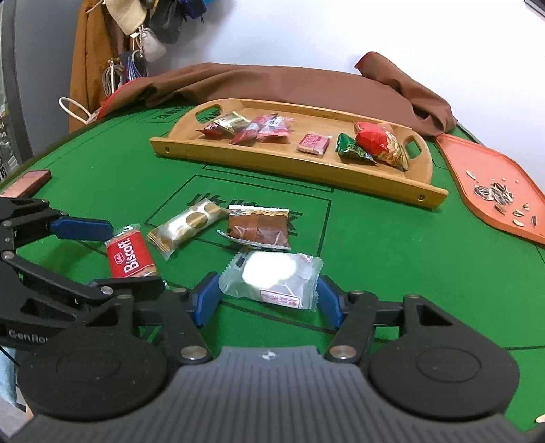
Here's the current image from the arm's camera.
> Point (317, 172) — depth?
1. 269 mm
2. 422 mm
1.
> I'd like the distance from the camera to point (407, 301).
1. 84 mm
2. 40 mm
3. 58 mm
1.
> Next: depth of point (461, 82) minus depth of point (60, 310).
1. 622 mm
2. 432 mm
1.
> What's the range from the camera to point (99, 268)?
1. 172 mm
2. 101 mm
1.
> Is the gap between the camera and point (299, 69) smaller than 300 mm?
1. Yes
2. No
2.
